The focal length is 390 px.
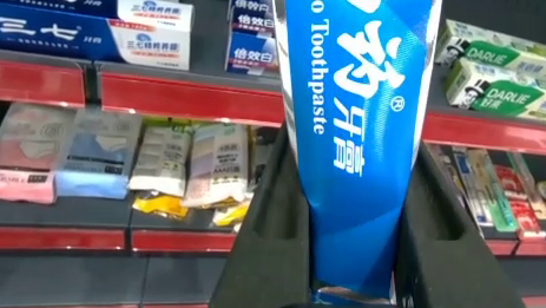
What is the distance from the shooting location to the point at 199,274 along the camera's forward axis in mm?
1109

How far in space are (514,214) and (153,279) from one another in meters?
0.94

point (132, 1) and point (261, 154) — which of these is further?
point (261, 154)

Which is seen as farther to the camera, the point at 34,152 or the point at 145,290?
the point at 145,290

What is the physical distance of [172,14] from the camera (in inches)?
14.87

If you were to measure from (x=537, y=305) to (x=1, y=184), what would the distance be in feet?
4.95

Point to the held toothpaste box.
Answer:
(348, 65)

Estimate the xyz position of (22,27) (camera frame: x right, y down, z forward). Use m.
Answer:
(-0.222, -0.113, 0.366)

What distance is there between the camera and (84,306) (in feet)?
3.44

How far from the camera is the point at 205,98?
41.7 centimetres

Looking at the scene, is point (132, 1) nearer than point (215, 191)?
Yes

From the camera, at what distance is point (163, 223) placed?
76.6 cm

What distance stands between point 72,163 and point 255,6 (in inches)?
19.29

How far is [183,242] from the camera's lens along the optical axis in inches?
30.26

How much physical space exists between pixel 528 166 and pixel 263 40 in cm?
93.5

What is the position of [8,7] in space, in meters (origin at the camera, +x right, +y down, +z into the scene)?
(-0.223, -0.125, 0.349)

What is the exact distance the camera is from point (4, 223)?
0.72m

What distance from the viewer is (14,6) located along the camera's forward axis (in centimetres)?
34.9
